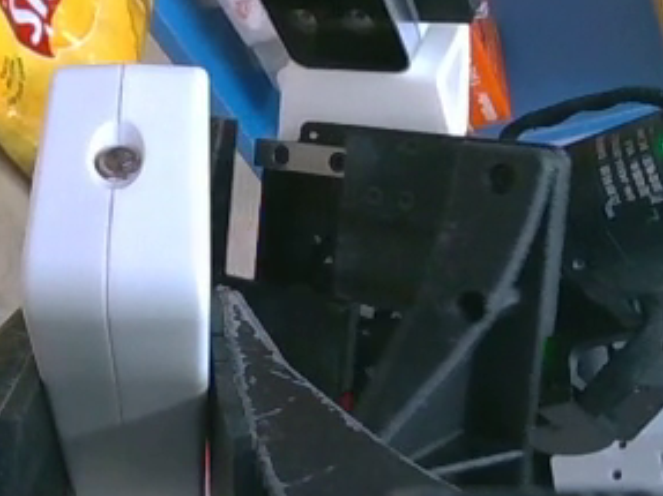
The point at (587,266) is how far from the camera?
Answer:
Looking through the camera, the point at (587,266) is about 30.7 cm away.
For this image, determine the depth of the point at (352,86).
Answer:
The distance between the camera and the point at (352,86) comes out to 27.2 cm.
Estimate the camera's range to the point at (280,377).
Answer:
The camera sees the point at (280,377) at a depth of 10.7 cm.
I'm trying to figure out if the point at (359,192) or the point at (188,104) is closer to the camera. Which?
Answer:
In the comparison between the point at (359,192) and the point at (188,104), the closer to the camera is the point at (188,104).
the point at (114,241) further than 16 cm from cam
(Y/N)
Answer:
N
